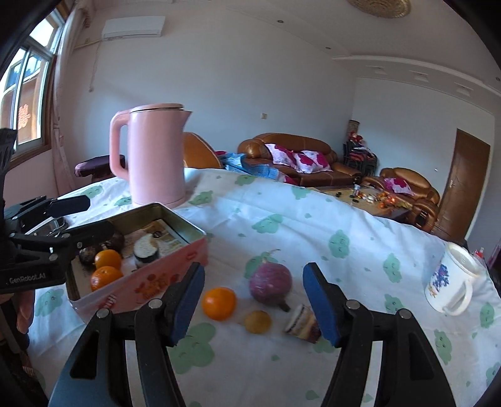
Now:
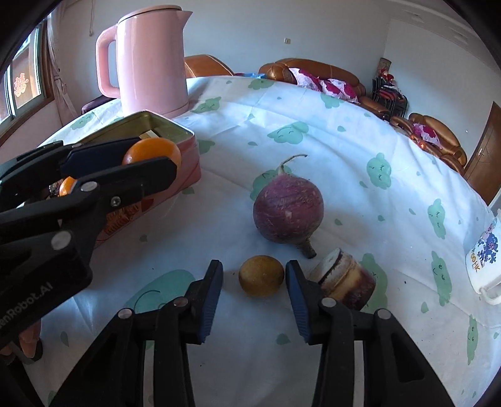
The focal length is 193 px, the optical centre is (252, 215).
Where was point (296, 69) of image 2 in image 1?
[272, 145]
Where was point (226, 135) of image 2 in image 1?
[221, 228]
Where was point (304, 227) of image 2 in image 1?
[281, 293]
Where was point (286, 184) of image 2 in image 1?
[268, 269]
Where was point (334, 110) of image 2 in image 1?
[302, 201]
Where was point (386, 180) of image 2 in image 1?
[345, 250]
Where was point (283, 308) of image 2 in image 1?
[273, 340]
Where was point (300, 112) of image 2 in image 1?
[275, 205]
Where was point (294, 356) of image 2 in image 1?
[283, 367]
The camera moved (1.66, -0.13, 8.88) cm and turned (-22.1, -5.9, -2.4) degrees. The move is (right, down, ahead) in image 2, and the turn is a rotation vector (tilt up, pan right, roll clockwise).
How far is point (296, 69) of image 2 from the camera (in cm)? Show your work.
Match in image 1: (272, 145)
Lens distortion: too large to triangulate
Depth by eye ≈ 184.6 cm
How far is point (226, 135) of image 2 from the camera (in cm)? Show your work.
Match in image 1: (221, 228)
Lens distortion: too large to triangulate
Depth by eye ≈ 25.2 cm
